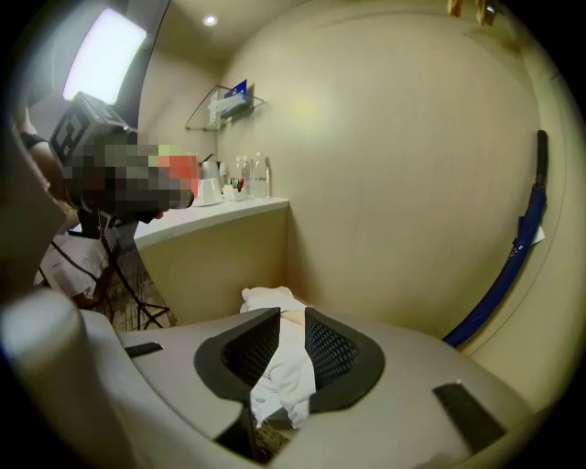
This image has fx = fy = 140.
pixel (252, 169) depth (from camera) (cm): 65
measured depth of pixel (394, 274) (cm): 41
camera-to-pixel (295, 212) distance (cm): 62
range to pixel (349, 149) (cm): 39
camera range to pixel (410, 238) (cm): 35
